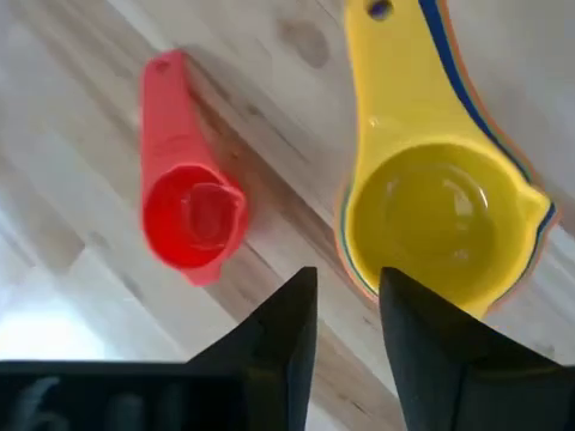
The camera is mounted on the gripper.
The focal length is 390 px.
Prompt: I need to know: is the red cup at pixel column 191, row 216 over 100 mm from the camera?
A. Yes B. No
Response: A. Yes

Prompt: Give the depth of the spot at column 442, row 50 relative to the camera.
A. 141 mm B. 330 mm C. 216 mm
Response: A. 141 mm

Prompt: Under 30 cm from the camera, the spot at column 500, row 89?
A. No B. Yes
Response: B. Yes

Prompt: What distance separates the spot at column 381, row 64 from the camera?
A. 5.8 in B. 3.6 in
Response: A. 5.8 in

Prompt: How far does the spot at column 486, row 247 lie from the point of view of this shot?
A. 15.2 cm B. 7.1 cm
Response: A. 15.2 cm

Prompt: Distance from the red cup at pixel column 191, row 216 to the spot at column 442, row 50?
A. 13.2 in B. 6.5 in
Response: B. 6.5 in

